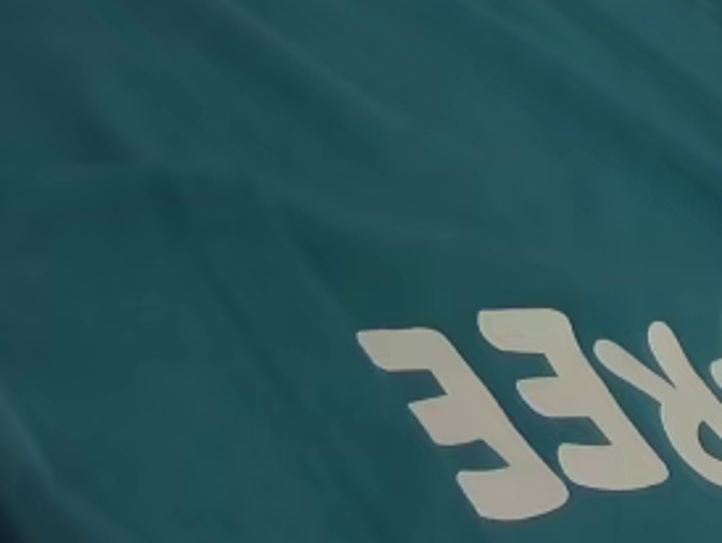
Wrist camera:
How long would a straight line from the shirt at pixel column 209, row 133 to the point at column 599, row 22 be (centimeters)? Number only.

21.7

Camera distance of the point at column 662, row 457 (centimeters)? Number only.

37.9

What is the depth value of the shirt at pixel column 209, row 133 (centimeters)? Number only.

37.9

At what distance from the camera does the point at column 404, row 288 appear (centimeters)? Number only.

37.3

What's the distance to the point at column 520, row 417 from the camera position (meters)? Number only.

0.361

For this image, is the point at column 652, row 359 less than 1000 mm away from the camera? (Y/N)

Y

